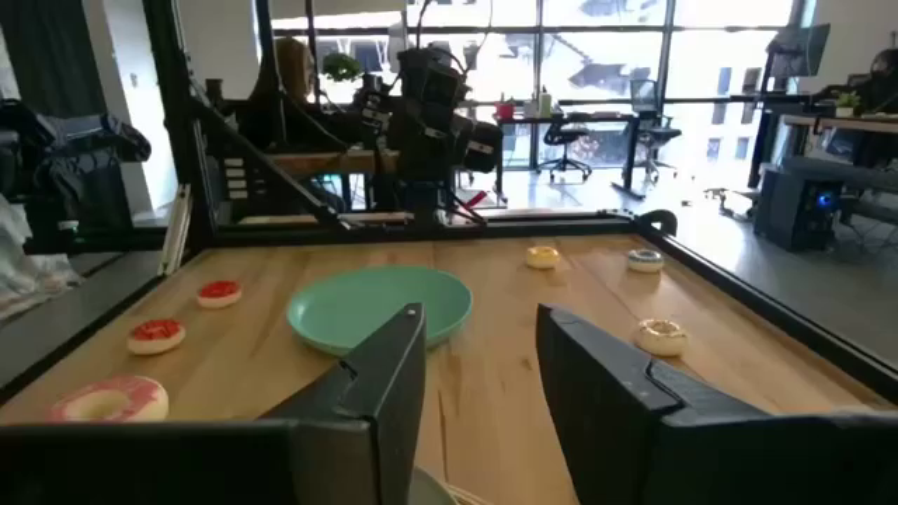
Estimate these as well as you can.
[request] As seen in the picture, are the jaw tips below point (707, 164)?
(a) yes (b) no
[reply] (a) yes
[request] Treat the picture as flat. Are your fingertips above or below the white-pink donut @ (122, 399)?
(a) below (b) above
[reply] (b) above
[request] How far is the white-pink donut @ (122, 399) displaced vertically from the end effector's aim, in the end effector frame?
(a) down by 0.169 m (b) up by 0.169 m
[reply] (a) down by 0.169 m
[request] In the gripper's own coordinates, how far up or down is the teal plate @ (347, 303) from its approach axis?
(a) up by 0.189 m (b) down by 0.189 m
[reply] (b) down by 0.189 m
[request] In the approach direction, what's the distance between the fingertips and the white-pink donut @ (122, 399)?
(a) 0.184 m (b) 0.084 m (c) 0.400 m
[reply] (a) 0.184 m
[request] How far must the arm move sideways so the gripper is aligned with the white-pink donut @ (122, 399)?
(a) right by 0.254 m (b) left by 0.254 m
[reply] (b) left by 0.254 m
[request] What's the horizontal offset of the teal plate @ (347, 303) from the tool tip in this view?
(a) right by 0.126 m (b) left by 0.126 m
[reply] (b) left by 0.126 m
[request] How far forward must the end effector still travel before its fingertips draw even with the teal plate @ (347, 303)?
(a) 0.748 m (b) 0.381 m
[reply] (b) 0.381 m
